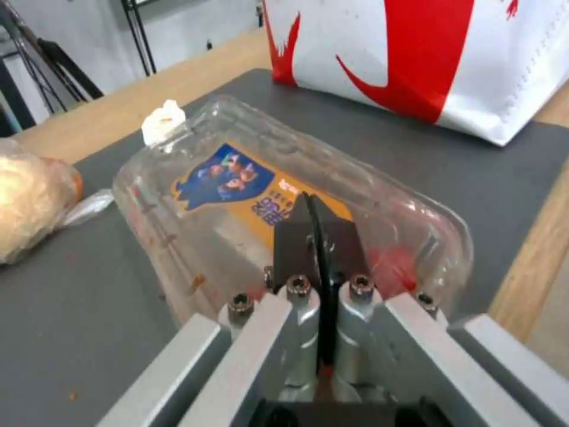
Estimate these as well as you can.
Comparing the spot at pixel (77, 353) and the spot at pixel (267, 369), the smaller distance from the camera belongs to the spot at pixel (267, 369).
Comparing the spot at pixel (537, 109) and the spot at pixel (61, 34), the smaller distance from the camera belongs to the spot at pixel (537, 109).
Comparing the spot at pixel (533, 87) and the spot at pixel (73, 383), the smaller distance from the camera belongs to the spot at pixel (73, 383).
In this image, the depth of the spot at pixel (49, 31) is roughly 2283 mm.
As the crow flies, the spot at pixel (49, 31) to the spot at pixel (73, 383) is 3013 mm.
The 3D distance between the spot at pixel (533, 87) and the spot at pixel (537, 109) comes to 19 mm.
